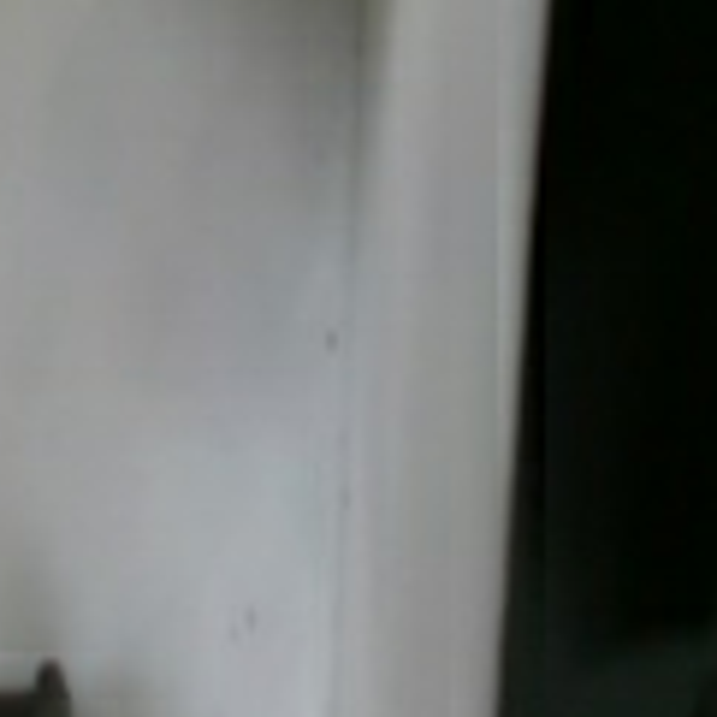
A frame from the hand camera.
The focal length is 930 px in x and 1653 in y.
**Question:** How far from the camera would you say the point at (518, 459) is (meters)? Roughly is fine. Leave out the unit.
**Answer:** 0.08

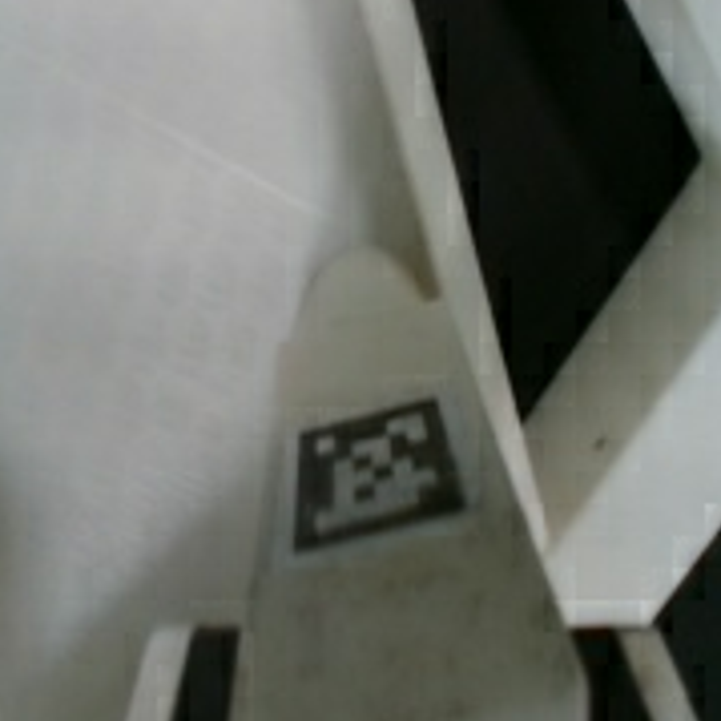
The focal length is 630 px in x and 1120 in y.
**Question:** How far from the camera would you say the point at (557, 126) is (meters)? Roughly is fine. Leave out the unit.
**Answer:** 0.13

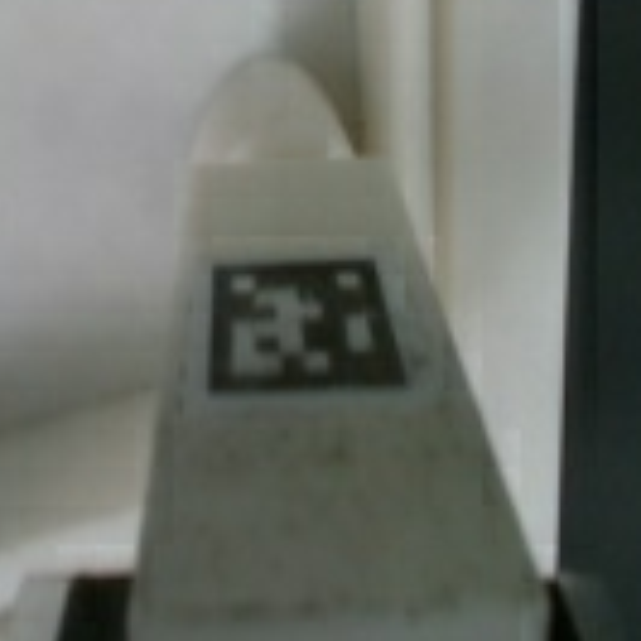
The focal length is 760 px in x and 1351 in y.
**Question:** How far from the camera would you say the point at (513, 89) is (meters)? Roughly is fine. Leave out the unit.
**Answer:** 0.13

